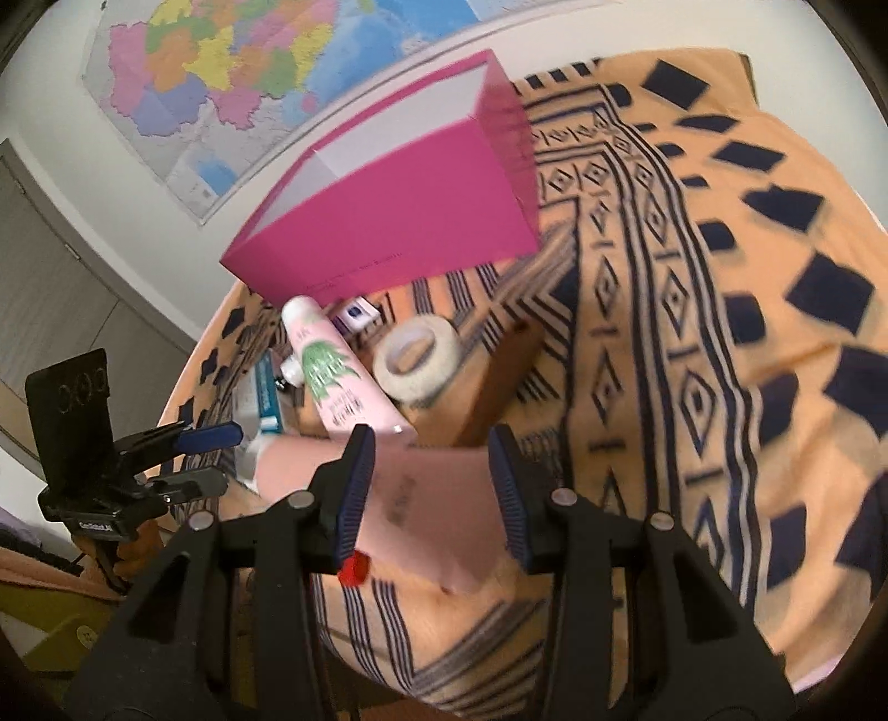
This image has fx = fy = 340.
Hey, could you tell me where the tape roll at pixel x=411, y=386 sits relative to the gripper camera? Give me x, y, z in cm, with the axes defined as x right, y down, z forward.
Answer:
(-1.1, 2.2, 19.9)
